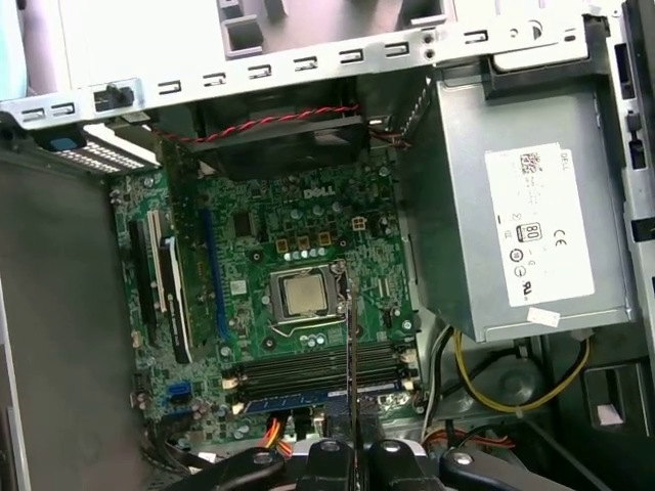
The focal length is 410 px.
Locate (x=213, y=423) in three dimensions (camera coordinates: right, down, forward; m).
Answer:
(-0.096, 0.150, 0.347)

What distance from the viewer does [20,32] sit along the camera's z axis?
35.1 centimetres

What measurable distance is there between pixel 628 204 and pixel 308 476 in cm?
19.4

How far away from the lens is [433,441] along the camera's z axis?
0.317 metres

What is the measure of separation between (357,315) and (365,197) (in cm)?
10.0

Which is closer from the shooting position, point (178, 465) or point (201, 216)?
point (178, 465)

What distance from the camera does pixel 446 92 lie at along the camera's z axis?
20.4cm

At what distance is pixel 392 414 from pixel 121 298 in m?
0.254

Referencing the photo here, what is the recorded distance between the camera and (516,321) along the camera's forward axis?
7.91 inches

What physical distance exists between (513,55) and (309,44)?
216 mm

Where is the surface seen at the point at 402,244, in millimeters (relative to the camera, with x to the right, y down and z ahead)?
(66, -4, 346)

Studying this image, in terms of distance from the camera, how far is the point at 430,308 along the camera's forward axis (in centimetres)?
31.4

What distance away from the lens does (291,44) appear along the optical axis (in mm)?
357

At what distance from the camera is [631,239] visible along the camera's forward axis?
193mm

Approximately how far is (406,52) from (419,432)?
294 mm

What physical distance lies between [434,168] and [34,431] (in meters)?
0.282

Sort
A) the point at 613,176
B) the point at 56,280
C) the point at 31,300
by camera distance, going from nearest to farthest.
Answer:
the point at 613,176 < the point at 31,300 < the point at 56,280

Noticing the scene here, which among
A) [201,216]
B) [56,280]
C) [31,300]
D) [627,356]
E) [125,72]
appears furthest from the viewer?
[125,72]

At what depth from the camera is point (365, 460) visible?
0.110 metres

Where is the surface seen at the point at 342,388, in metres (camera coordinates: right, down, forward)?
(0.014, 0.115, 0.337)

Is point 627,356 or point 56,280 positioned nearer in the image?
point 627,356

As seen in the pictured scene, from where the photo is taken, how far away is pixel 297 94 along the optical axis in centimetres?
20.4

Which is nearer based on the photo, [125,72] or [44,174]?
[44,174]
